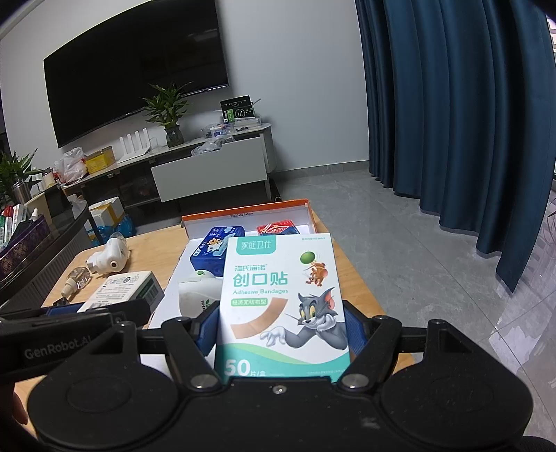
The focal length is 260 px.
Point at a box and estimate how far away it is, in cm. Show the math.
Pixel: (282, 321)
Endpoints: (219, 307), (342, 307)
Apparent size = 342 - 219 = 123 px
Actual size ≈ 6.2 cm
Depth = focal length · actual size / apparent size = 260 · 6.2 / 123 = 13.1 cm
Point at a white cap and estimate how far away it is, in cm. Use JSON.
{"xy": [70, 288], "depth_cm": 35.0}
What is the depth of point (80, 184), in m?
1.248
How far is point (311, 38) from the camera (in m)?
1.266
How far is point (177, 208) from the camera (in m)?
1.611
